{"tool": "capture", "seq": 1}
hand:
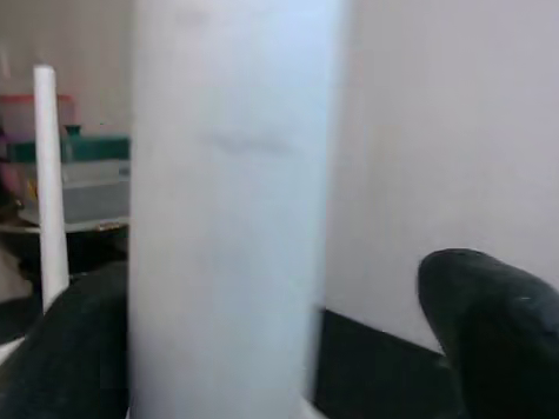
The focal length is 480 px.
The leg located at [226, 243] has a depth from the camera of 0.07 m.
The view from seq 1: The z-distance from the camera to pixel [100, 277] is 0.08 m.
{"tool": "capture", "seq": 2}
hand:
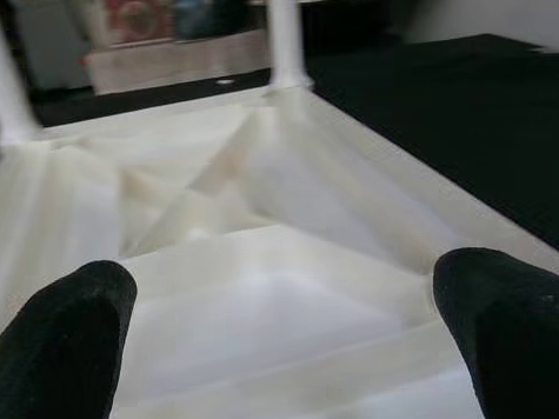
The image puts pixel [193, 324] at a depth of 0.27 m.
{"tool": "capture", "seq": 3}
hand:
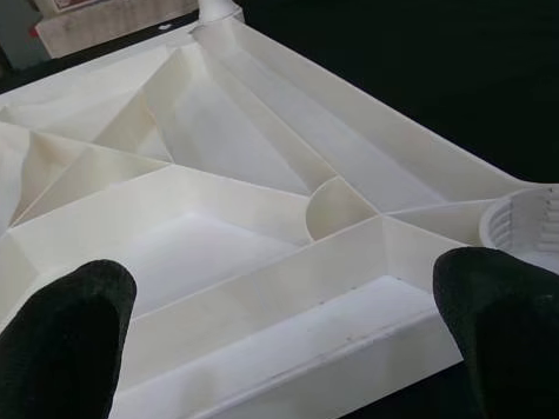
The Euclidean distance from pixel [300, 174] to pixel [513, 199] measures 0.12 m.
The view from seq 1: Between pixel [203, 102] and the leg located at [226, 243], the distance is 0.02 m.
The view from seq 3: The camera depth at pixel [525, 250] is 0.17 m.
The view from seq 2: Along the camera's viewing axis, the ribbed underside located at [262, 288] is 0.28 m out.
